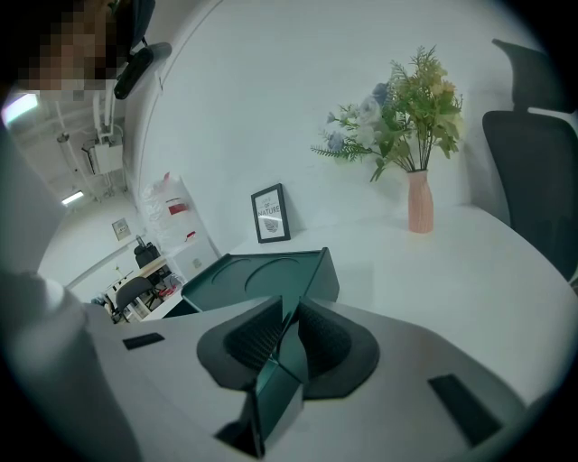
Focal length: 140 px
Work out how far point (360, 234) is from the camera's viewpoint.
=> Maybe 33.1 centimetres.
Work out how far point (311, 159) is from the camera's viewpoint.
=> Maybe 39.1 centimetres.
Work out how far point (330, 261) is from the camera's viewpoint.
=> Maybe 16.2 centimetres.
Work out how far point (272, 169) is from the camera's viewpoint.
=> Maybe 46.7 centimetres.
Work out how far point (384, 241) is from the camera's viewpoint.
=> Maybe 26.3 centimetres.
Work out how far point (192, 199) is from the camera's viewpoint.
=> Maybe 82.1 centimetres.
